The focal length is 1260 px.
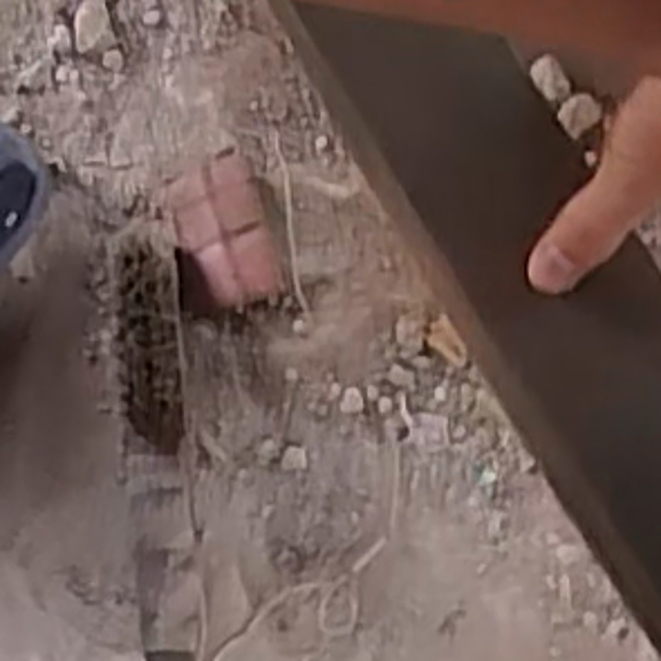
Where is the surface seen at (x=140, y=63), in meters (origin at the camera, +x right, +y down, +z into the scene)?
(-0.105, -0.147, 0.680)

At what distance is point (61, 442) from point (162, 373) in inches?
3.04

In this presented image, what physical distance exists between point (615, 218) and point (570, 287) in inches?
1.39

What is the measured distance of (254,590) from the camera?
63.9cm

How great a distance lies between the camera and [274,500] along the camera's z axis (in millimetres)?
653

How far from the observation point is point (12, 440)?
2.117 ft

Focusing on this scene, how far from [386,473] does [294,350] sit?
0.078 metres

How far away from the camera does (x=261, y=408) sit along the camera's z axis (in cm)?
65.8

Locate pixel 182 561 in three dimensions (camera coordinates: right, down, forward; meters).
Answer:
(-0.071, 0.110, 0.606)

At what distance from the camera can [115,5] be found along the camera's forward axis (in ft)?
2.253

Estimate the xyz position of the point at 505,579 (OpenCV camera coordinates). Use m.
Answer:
(0.085, 0.122, 0.643)

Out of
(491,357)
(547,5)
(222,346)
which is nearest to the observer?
(547,5)

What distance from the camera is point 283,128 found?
0.682m

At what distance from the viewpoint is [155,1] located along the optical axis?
2.264 ft

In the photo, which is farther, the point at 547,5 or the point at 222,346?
the point at 222,346

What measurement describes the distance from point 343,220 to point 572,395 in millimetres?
279

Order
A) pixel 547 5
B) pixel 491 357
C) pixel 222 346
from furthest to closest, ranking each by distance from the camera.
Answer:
pixel 222 346 → pixel 491 357 → pixel 547 5

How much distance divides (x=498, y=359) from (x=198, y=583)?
9.62 inches

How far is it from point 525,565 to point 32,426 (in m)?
0.259

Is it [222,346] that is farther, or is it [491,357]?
[222,346]

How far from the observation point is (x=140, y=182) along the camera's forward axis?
2.214 ft

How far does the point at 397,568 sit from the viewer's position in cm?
64.5
